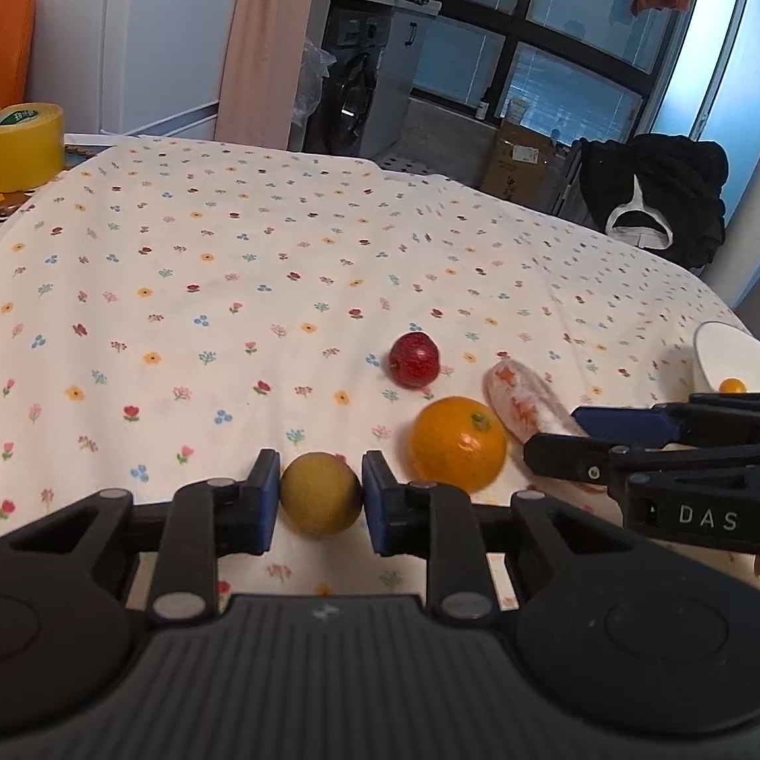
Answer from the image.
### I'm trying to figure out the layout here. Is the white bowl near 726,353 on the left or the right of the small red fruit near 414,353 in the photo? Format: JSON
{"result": "right"}

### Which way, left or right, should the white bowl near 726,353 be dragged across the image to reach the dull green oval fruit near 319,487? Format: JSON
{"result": "left"}

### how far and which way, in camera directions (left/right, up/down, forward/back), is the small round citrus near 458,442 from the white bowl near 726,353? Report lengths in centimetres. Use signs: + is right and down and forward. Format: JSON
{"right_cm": -25.7, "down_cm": 3.0, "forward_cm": -10.9}

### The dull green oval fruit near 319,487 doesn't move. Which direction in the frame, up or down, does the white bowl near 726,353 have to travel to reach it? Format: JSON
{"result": "down"}

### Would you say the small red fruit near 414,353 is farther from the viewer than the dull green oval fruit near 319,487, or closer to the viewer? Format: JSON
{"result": "farther"}

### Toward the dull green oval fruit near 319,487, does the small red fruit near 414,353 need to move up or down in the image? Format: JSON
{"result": "down"}

